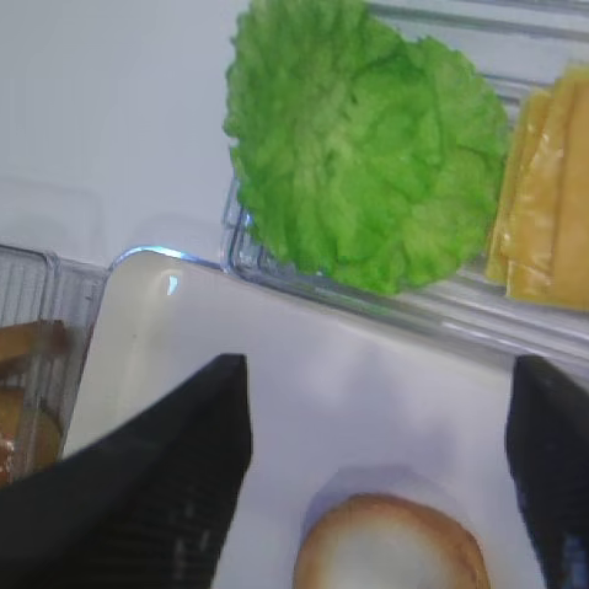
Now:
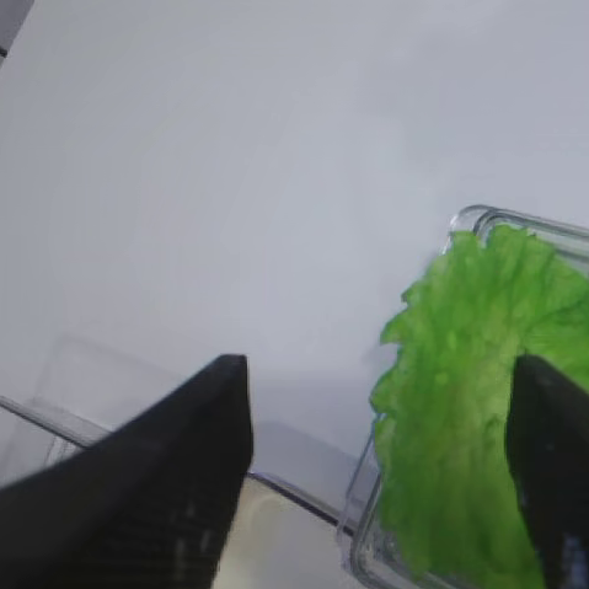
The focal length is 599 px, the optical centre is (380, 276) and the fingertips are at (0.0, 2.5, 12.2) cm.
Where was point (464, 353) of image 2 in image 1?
[296, 89]
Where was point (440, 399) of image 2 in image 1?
[279, 123]
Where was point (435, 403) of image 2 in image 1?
[276, 127]
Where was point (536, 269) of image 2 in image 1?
[354, 25]
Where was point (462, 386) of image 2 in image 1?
[300, 119]
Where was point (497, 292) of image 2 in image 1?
[321, 42]
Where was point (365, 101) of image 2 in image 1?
out of view
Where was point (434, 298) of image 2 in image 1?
[260, 30]
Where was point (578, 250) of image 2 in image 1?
[387, 5]
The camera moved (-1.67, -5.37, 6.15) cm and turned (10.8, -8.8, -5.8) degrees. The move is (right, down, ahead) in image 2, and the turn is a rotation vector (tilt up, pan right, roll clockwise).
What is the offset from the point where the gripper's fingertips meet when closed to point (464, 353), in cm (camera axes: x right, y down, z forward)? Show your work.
Match in image 1: (296, 89)
Lens distortion: small
With the camera's turn undone = (296, 89) rotated by (-10.8, 8.8, 5.8) degrees = (403, 206)
Parallax in y = 206 - 353 = -147 px
Pixels from centre = 206 - 276 = -70 px
Depth = (focal length · move down - pixels from centre · move ahead) / parallax = (599 · (-5.37) - (-70) · 6.15) / (-147) = (-3216.63 - (-430.5)) / (-147) = -2786.13 / (-147) = 19.0 cm
Right of the camera = (x - centre x) · depth / focal length = (464 - 380) · 19.0 / 599 = 2.7 cm
Down from the camera = (y - centre y) · depth / focal length = (353 - 276) · 19.0 / 599 = 2.4 cm
From the fingertips = (right, down, depth) - fingertips = (2.7, 2.4, 19.0) - (0.0, 2.5, 12.2) = (2.7, -0.1, 6.8) cm
Between the fingers? no
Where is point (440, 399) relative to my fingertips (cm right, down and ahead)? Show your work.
Match in image 1: (279, 123)
Lens distortion: small
With the camera's turn undone = (279, 123) rotated by (-10.8, 8.8, 5.8) degrees = (383, 236)
Parallax in y = 236 - 399 = -163 px
Pixels from centre = 236 - 276 = -40 px
Depth = (focal length · move down - pixels from centre · move ahead) / parallax = (599 · (-5.37) - (-40) · 6.15) / (-163) = (-3216.63 - (-246)) / (-163) = -2970.63 / (-163) = 18.2 cm
Right of the camera = (x - centre x) · depth / focal length = (440 - 380) · 18.2 / 599 = 1.8 cm
Down from the camera = (y - centre y) · depth / focal length = (399 - 276) · 18.2 / 599 = 3.7 cm
From the fingertips = (right, down, depth) - fingertips = (1.8, 3.7, 18.2) - (0.0, 2.5, 12.2) = (1.8, 1.2, 6.0) cm
Between the fingers? no
